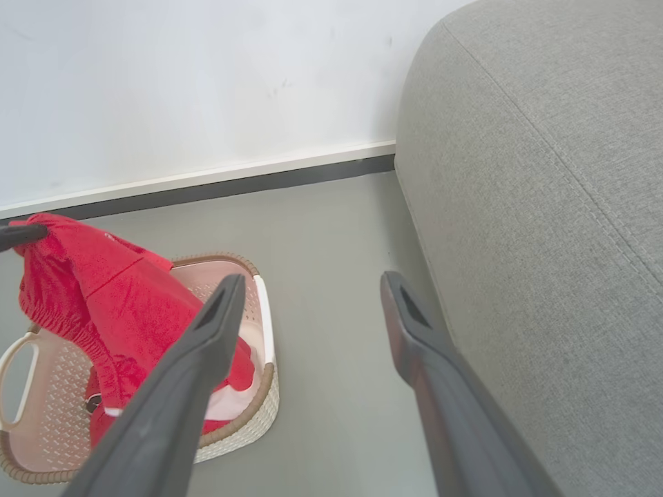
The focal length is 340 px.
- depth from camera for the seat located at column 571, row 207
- About 22.4 centimeters
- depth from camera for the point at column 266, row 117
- About 62.7 centimeters
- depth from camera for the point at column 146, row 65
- About 54.6 centimeters
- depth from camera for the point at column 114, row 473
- About 5.7 centimeters
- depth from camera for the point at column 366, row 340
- About 50.1 centimeters
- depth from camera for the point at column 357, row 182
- About 71.9 centimeters
